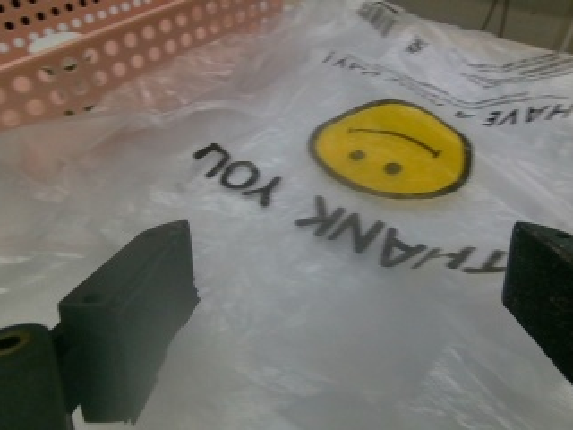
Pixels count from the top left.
[INFO] range to the spot at (115, 289): 69 millimetres
[INFO] Euclidean the spot at (360, 151)–the spot at (145, 248): 210 millimetres
[INFO] range the spot at (149, 45) to the spot at (249, 119): 87 millimetres
